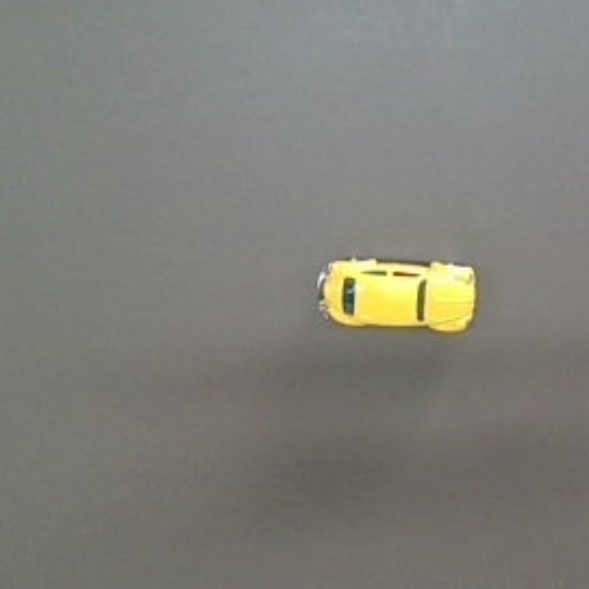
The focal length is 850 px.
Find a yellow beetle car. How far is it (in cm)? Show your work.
Position in the image: (366, 292)
Edges: (317, 292), (474, 297)
Size in pixels = √((474 - 317)² + (297 - 292)²) = 157 px
True size ≈ 10.9 cm
Depth = focal length · true size / size in pixels = 850 · 10.9 / 157 = 59.0 cm
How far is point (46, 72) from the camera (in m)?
0.578
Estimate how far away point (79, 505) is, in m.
0.641
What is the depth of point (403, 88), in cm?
57.8
